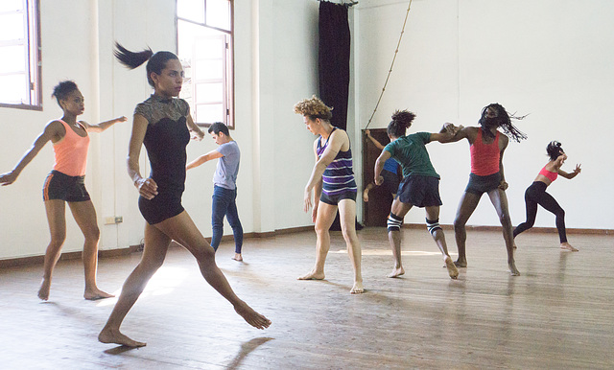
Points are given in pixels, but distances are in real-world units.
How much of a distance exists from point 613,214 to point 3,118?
843 cm

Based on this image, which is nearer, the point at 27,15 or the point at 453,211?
the point at 27,15

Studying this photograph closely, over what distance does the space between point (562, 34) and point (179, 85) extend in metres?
7.87

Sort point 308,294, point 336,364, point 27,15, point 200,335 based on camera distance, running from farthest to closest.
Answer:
point 27,15 > point 308,294 > point 200,335 > point 336,364

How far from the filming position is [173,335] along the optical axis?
311 cm

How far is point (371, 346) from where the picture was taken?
9.25ft

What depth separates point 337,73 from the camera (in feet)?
32.6

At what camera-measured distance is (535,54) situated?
903cm

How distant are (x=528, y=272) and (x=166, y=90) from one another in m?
3.82

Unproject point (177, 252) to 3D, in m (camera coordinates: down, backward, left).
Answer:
(0.85, -6.99, 1.64)

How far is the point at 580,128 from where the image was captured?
342 inches

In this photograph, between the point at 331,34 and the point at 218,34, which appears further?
the point at 331,34

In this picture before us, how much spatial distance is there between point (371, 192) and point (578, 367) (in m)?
8.12

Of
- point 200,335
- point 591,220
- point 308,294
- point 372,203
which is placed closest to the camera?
point 200,335

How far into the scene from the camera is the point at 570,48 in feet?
28.8

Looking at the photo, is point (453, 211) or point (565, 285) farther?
point (453, 211)

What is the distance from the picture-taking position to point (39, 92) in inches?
231

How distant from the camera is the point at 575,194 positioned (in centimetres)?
877

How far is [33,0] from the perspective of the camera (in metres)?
5.81

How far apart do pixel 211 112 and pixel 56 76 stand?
2.51 m

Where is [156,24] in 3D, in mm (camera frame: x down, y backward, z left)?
(-2057, -7078, 1922)

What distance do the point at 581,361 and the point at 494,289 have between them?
180cm

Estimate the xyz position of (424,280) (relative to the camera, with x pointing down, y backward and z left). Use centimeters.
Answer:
(82, -476, -101)
